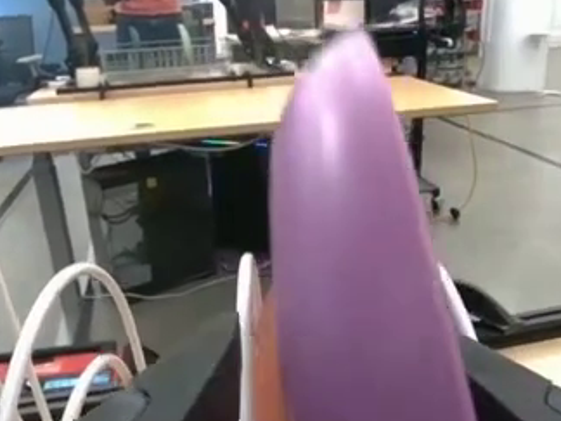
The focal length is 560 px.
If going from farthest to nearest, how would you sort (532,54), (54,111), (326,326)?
(532,54) > (54,111) > (326,326)

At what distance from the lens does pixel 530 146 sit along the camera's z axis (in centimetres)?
403.0

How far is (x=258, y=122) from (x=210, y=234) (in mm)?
825

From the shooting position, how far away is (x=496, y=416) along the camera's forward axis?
0.227ft

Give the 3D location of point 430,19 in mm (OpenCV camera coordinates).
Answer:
(685, -870, 2620)

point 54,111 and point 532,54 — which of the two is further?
point 532,54

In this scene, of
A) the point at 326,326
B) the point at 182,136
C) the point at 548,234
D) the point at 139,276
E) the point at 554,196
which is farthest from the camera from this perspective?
the point at 554,196

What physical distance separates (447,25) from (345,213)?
9.032 feet

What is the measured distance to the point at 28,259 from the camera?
2.72m

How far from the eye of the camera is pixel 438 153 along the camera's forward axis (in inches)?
150.32

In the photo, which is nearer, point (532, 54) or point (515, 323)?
point (515, 323)

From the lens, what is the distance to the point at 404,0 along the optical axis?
108.04 inches

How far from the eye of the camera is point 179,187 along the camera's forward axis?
225.5cm

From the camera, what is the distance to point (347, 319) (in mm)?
67

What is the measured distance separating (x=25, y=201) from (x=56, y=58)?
1.52 meters

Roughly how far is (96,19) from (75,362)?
1.89 metres

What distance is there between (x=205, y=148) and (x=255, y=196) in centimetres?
36.7

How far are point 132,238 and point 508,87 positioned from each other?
4.35 metres

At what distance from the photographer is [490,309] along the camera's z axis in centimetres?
47.9

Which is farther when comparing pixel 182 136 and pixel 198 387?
pixel 182 136

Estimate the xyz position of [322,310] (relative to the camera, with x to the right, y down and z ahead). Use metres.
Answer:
(0.005, 0.012, 0.068)

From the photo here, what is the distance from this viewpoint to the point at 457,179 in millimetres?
3351

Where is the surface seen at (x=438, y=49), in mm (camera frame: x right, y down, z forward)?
(758, -769, 2737)
